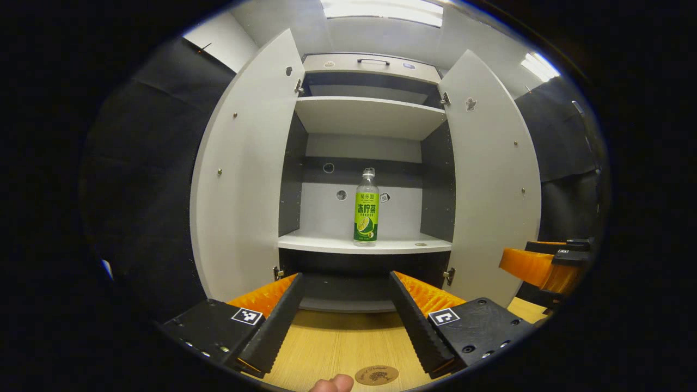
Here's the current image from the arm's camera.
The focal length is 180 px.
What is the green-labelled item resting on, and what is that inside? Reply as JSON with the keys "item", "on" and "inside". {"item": "bottle with a green label", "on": "white shelf", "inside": "open cabinet"}
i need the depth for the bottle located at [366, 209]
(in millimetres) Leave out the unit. 408
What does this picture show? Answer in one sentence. A wide fisheye view from a gripper with black and orange jaws, facing an open white and grey cabinet with a green-labelled bottle on a shelf.
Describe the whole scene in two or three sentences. A cabinet stands with both white doors swung open, showing shelves that are empty except for a clear bottle with a green label. Two black and orange gripper jaws reach in from the bottom of the view, above a light wood-coloured surface with a round brown mark or disc on it. Dark material hangs at the left, and bright ceiling lights show at the top.
